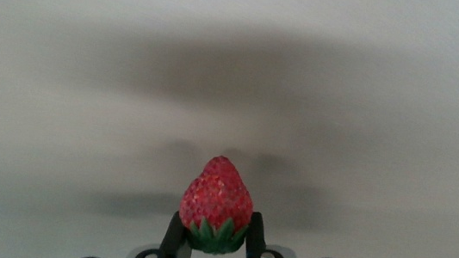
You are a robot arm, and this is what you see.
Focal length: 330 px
Width-wise, the strawberry at pixel (216,203) comes in at 30 millimeters.
In this image, the depth of the strawberry at pixel (216,203) is roughly 135 millimeters.
